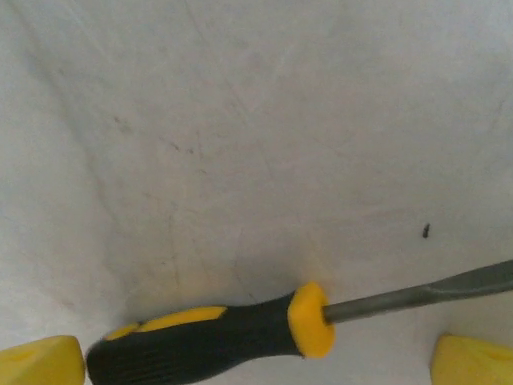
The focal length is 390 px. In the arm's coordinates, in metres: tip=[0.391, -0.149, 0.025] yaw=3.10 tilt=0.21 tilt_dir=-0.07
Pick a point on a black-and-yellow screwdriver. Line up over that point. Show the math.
Black-and-yellow screwdriver: at (210, 338)
Spot straight below the gripper: (257, 357)
Gap right in the picture ≈ -0.010 m
Gap up in the picture ≈ 0.006 m
Picture right, in the arm's axes = (cos(yaw), sin(yaw)) = (cos(3.10), sin(3.10)) = (-0.999, 0.042)
Picture up, in the arm's axes = (-sin(yaw), cos(yaw)) = (-0.042, -0.999)
Move = gap right × picture right + gap up × picture up = -0.010 × (-0.999, 0.042) + 0.006 × (-0.042, -0.999) = (0.010, -0.006) m
New position = tip + move = (0.391, -0.149) + (0.010, -0.006) = (0.401, -0.155) m
Length of the move = √(0.010² + (-0.006)²) = 0.012 m
Lined up to begin with (within 0.02 m)? 0.012 < 0.02, so yes
